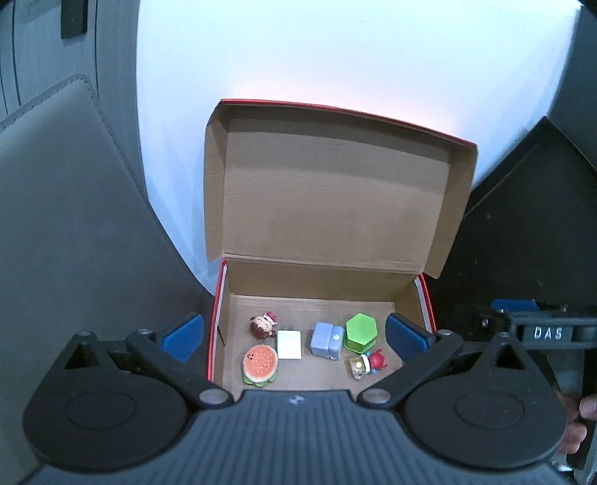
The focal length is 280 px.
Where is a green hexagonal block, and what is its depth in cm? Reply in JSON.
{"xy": [359, 335], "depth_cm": 40.1}
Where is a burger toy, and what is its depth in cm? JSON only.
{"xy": [260, 361], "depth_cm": 37.3}
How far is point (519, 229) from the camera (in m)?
0.317
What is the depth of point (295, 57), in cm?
25.7
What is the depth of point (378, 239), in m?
0.385
